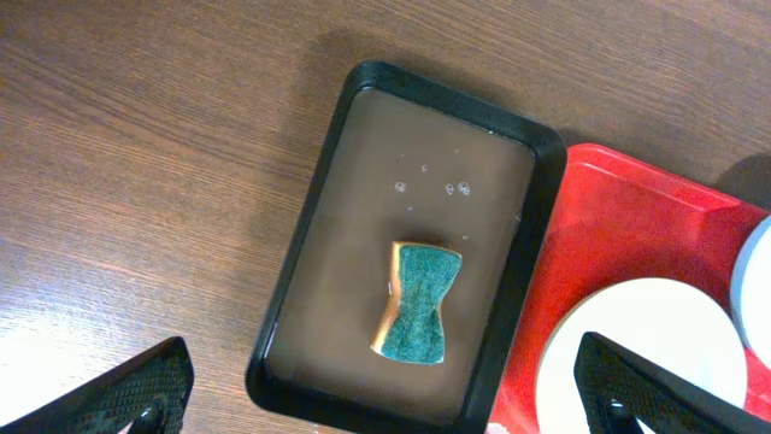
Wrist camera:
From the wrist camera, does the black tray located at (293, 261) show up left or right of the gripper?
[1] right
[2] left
2

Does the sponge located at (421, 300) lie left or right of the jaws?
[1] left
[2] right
2

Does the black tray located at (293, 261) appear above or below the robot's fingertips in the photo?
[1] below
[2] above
2

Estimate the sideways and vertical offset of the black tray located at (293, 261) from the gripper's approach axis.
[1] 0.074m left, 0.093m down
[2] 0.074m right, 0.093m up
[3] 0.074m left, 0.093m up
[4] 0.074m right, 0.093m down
1

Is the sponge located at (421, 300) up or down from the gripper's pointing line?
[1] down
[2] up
1

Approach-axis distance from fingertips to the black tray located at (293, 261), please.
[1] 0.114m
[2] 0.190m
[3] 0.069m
2

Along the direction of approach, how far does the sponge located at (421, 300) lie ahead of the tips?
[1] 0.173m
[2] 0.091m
1

